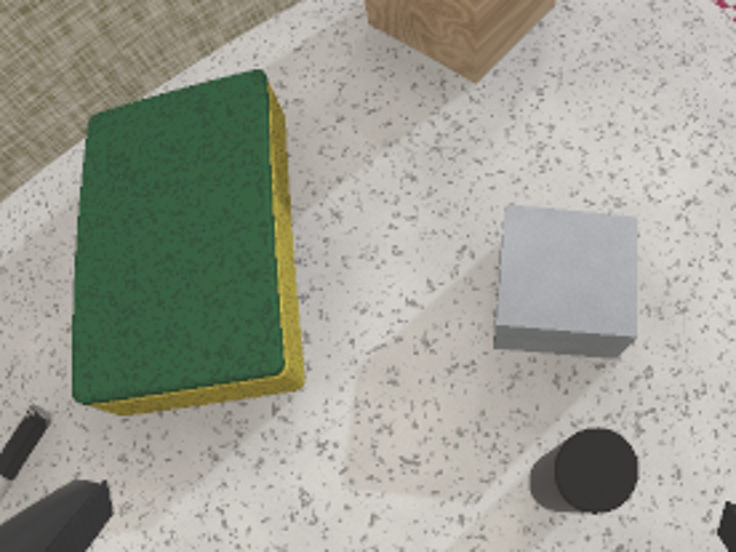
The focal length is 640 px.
Q1. Calculate the distance from the sponge near (185, 252) to the cylinder near (585, 473).
(A) 6.2 cm
(B) 14.1 cm
(C) 9.3 cm
(D) 4.1 cm
A1. B

Q2. Which is nearest the camera out of the cylinder near (585, 473) and the sponge near (185, 252)?
(A) the cylinder
(B) the sponge
A2. A

Q3. Roughly how far is the battery near (14, 454) from the block near (566, 284) in the actual scene?
(A) 4.6 cm
(B) 2.1 cm
(C) 20.9 cm
(D) 9.8 cm
A3. C

Q4. Depth reading at the battery near (14, 454)?
(A) 21.5 cm
(B) 38.1 cm
A4. A

Q5. Compare the block near (566, 284) with point (209, 20): which one is closer to the camera?
(A) point (209, 20)
(B) the block near (566, 284)
A5. B

